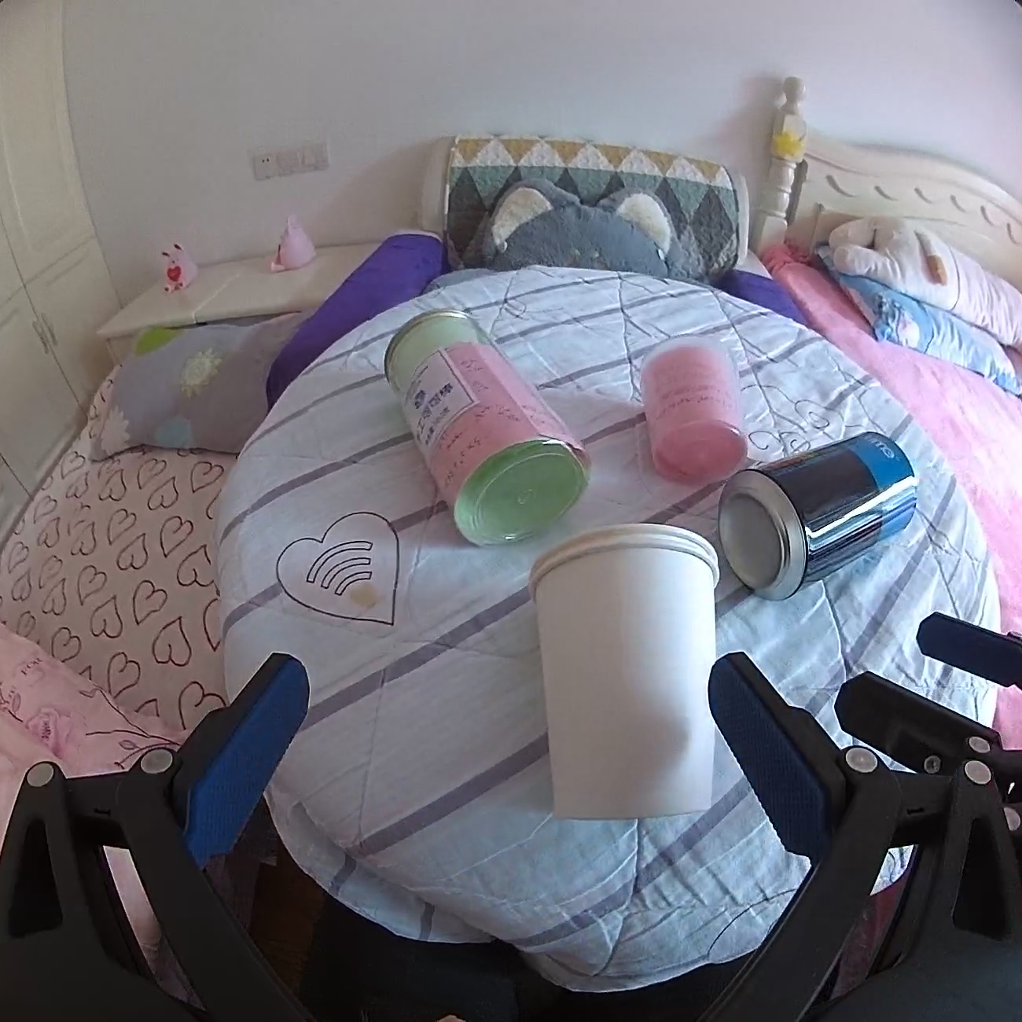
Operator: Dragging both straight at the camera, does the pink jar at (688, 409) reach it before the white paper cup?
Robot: No
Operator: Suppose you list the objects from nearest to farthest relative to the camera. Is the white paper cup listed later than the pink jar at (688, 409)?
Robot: No
